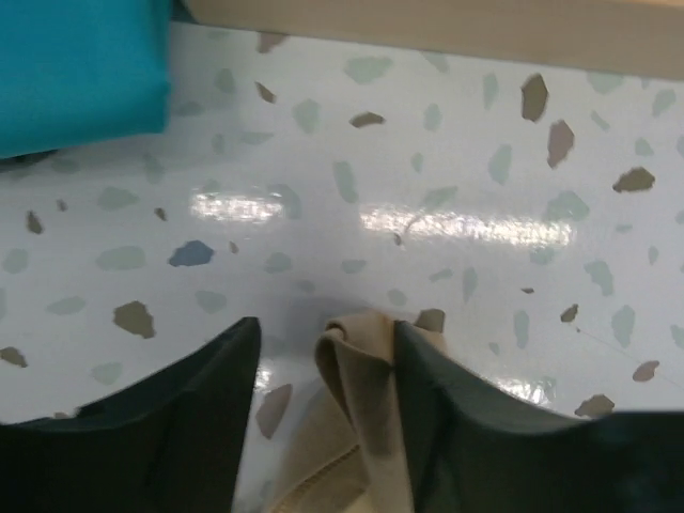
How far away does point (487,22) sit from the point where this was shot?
15.1cm
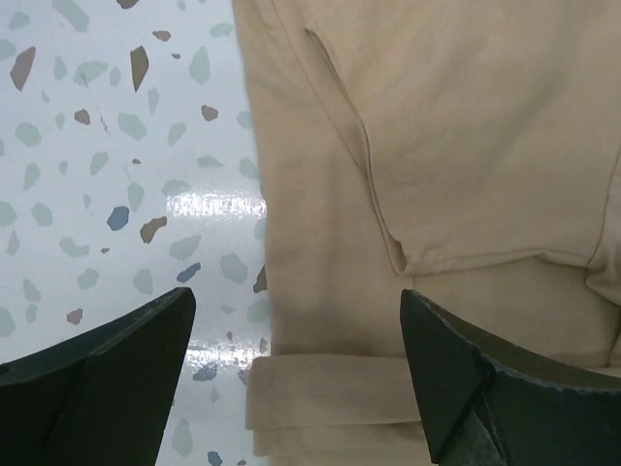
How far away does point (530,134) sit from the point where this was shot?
20.5cm
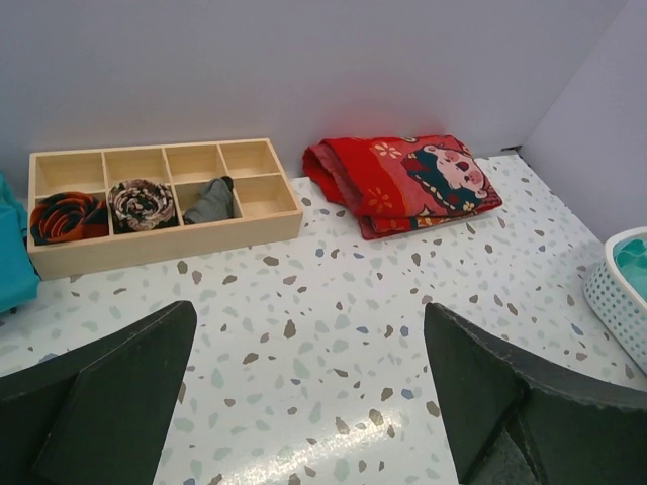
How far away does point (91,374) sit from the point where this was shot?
8.3cm
